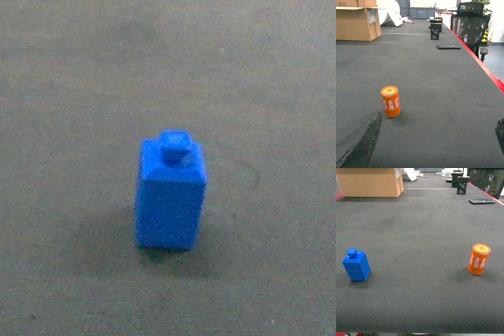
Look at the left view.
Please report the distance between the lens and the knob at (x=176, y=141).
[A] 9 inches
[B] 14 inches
B
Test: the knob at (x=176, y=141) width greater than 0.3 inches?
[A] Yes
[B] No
A
